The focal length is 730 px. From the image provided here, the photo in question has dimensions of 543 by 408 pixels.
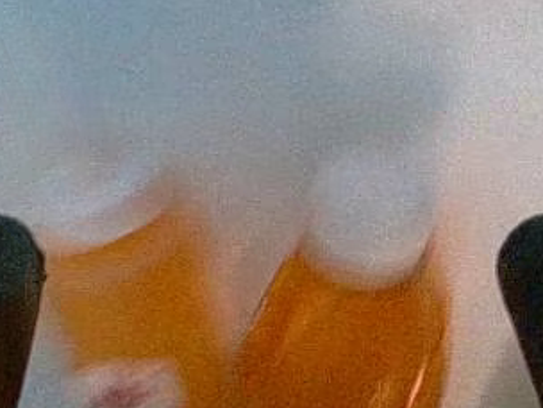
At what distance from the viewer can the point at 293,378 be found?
165mm

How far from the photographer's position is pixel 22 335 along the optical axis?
0.087 meters

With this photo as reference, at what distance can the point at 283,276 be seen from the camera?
0.170m

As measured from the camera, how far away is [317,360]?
0.531 ft

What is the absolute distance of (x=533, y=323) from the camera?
9.6 centimetres
